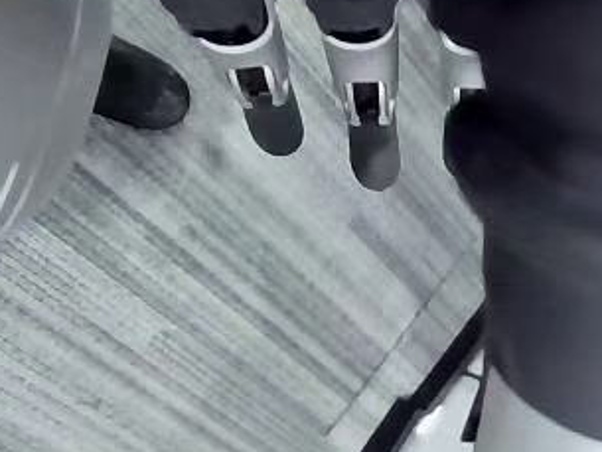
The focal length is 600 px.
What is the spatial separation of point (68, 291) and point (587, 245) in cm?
61.8

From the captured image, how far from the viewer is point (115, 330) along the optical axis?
2.096 feet

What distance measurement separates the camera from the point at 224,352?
67.7 cm

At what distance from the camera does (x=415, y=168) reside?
28.65 inches

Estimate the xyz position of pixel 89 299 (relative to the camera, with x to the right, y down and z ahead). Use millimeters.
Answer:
(-194, 72, 629)

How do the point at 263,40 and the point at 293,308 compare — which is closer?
the point at 263,40

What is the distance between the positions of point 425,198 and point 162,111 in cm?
31.4

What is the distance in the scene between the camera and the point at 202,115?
64.3 cm

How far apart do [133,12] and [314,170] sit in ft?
0.74

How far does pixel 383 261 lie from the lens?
0.73 m

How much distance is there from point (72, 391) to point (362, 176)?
1.687 feet

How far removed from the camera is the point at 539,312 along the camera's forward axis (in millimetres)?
65

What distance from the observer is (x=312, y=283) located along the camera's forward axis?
701 mm

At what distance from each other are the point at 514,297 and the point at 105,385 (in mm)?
630

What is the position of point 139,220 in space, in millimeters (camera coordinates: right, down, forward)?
(-152, -4, 635)

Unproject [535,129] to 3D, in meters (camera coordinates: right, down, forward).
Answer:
(0.024, -0.010, 0.058)

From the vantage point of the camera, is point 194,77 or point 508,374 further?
point 194,77

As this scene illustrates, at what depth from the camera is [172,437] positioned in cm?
66.8

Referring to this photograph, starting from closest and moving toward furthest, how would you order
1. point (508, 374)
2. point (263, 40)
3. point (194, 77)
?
point (508, 374)
point (263, 40)
point (194, 77)

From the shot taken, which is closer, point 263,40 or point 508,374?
point 508,374

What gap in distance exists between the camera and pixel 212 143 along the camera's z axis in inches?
25.53

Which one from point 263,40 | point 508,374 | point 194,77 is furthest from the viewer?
point 194,77
